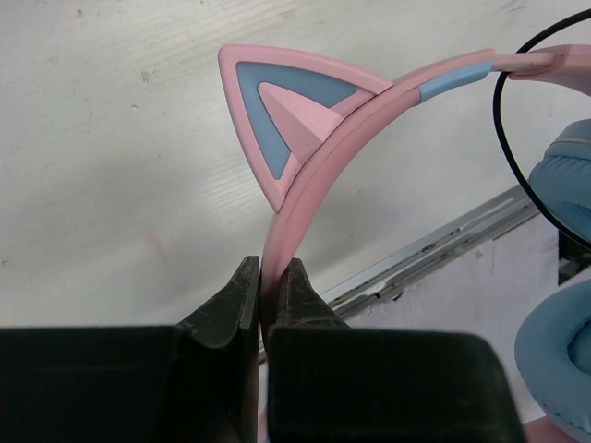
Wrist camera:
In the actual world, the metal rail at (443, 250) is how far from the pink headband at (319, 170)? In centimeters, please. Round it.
around 28 cm
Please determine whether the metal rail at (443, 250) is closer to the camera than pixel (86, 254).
no
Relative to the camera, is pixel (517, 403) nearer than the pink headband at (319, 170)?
no
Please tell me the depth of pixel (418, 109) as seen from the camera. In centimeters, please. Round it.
around 30 cm
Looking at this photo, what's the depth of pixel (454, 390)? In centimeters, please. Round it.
around 3 cm
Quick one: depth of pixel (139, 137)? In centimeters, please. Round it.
around 23 cm
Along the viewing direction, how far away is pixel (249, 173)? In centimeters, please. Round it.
around 26 cm
